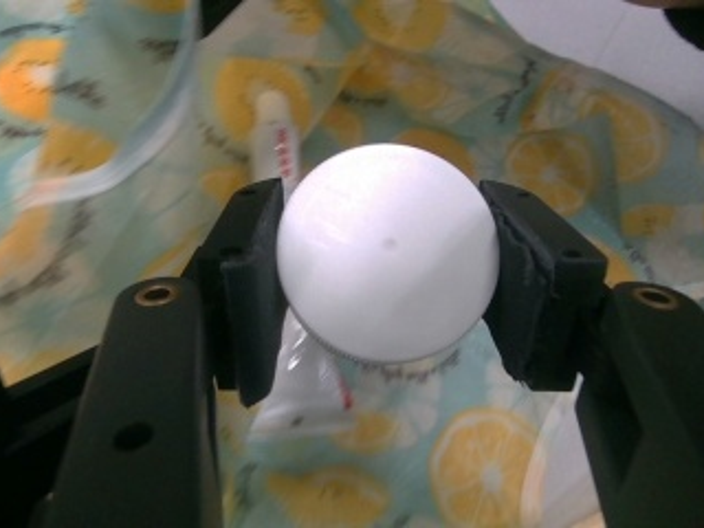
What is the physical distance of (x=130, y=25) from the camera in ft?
0.416

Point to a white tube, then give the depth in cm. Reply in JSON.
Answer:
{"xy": [282, 166], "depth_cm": 18.3}

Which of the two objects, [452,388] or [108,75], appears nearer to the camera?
[108,75]

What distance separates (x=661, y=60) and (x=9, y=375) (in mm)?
367

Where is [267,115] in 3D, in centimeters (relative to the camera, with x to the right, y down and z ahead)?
(-3.4, -6.0, 19.3)

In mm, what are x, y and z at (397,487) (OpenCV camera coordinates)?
(18, 90, 192)

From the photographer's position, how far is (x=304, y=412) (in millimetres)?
160

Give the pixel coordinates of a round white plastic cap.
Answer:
(386, 251)

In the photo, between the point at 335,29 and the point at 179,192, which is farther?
the point at 335,29

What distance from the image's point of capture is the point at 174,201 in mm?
128

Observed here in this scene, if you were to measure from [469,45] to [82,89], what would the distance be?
15.8 centimetres

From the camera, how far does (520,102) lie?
0.219 meters

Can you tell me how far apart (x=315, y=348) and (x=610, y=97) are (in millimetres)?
163

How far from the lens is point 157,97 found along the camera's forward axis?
127mm

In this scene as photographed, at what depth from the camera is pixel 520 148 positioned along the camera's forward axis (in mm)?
256

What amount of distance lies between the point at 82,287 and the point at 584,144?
0.233m

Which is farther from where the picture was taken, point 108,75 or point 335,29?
point 335,29

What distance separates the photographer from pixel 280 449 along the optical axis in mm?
188

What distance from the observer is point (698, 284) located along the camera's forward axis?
8.94 inches
